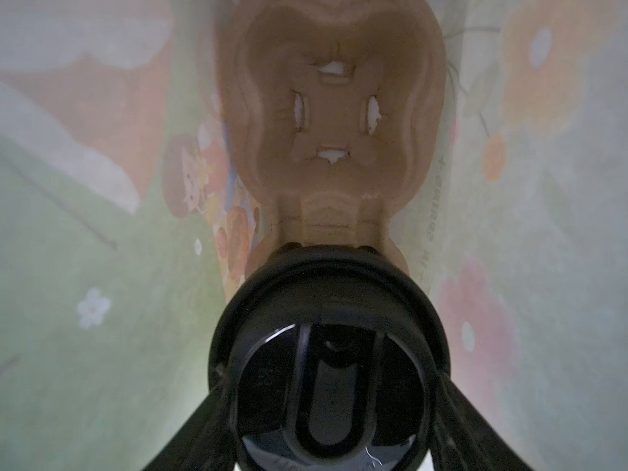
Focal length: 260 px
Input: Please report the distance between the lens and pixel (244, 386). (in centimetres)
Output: about 8.2 centimetres
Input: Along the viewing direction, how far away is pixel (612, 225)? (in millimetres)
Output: about 179 millimetres
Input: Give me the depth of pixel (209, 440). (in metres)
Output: about 0.064 metres
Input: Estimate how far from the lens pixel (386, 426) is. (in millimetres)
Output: about 89 millimetres
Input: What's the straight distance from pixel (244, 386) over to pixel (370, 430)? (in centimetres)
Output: about 4.6 centimetres
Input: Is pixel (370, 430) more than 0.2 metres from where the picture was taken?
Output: no
